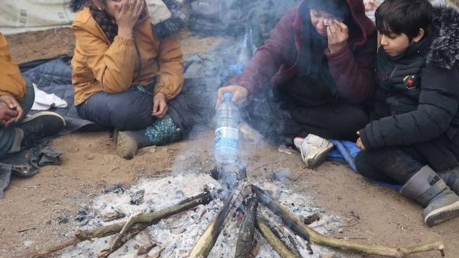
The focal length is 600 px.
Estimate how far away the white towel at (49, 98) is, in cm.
413.7
